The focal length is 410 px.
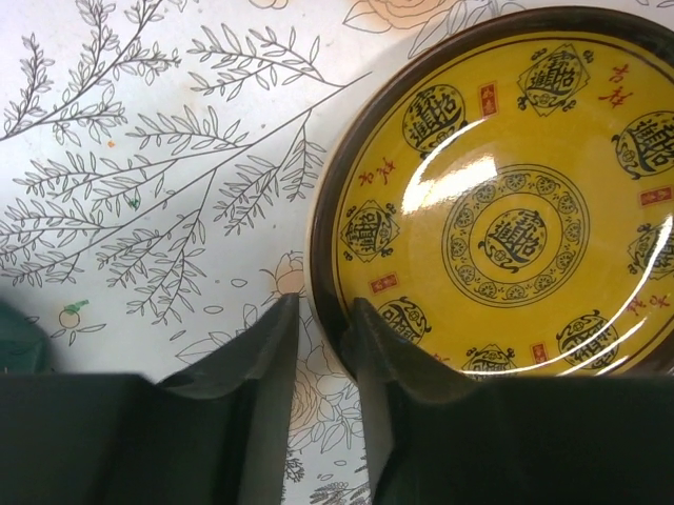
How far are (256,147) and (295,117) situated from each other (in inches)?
0.69

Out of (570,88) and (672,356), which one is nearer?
(570,88)

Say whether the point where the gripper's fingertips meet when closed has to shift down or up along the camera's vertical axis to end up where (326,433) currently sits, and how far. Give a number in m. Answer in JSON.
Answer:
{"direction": "down", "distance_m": 0.061}

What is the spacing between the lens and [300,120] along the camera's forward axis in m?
0.145

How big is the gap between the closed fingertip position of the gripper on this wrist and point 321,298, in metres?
0.005

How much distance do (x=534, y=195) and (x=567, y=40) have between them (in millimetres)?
50

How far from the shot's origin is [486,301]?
0.159m

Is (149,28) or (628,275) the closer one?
(149,28)

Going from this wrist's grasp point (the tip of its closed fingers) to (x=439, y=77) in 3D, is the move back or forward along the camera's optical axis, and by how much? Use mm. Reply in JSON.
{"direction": "back", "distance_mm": 20}

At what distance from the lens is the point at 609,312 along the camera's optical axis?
0.160m

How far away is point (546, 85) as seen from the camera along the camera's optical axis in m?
0.134

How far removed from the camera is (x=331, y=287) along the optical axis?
0.146m

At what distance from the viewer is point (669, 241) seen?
15.1 centimetres

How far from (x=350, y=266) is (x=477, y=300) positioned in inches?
2.09

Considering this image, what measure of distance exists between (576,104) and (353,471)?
0.176 metres

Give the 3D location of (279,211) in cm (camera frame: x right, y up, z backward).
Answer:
(-1.8, 1.7, -15.4)

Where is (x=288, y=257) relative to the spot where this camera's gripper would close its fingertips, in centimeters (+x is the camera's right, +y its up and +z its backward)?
(-1.4, 1.8, -1.0)

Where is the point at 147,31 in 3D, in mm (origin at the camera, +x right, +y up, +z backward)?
(-60, 74, -134)

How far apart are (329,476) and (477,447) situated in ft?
0.589

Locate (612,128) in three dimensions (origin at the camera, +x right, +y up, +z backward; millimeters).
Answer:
(98, 44, -141)

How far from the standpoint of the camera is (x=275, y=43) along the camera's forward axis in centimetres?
13.7

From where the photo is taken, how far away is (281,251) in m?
0.159

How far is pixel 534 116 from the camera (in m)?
0.139

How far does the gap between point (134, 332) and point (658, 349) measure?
20.6 centimetres
